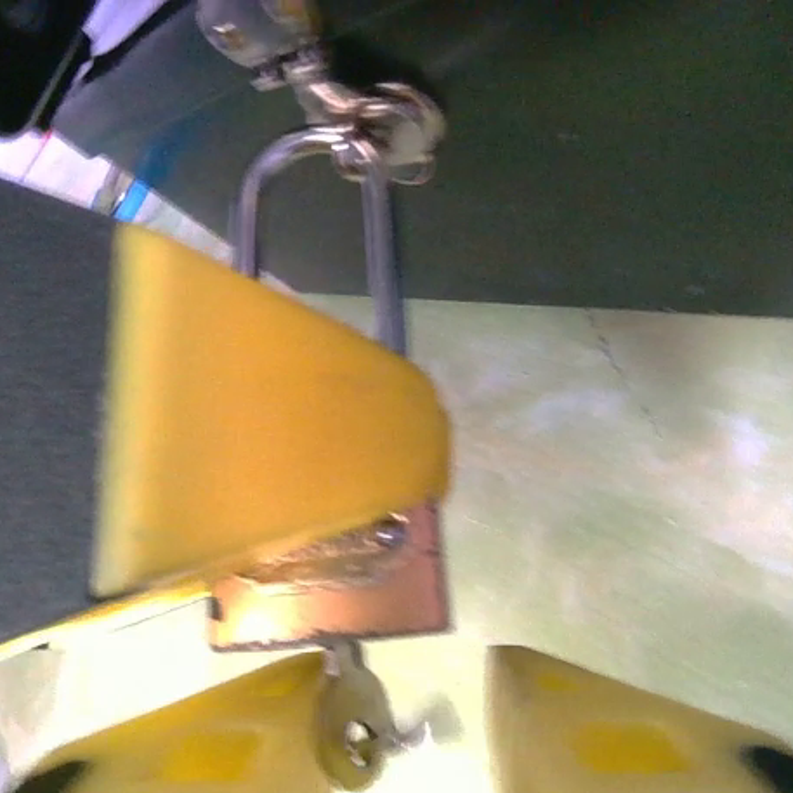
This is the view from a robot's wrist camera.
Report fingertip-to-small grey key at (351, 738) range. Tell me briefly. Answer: The small grey key at (351, 738) is 0.6 in away.
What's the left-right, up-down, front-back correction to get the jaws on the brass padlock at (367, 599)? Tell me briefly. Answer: Estimate: 0.2 in left, 0.8 in up and 0.2 in back.
